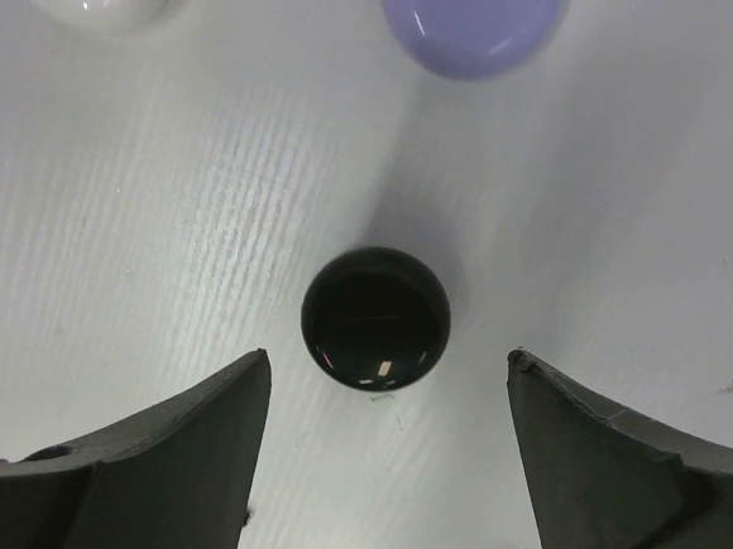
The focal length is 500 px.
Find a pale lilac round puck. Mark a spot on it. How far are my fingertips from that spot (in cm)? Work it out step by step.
Where the fingertips would meet: at (388, 360), depth ≈ 14.9 cm
Pale lilac round puck: at (463, 38), depth ≈ 13.0 cm
Ahead = object depth - fingertip depth = 13.0 - 14.9 = -1.9 cm
Right of the fingertips ≈ 2.0 cm
Down from the fingertips ≈ -8.7 cm
Straight-line distance = sqrt(ahead^2 + right^2 + down^2) = sqrt((-1.9)^2 + 2.0^2 + (-8.7)^2) = 9.1 cm
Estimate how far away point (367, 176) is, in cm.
16.0
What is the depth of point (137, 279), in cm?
17.5
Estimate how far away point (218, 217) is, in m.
0.17
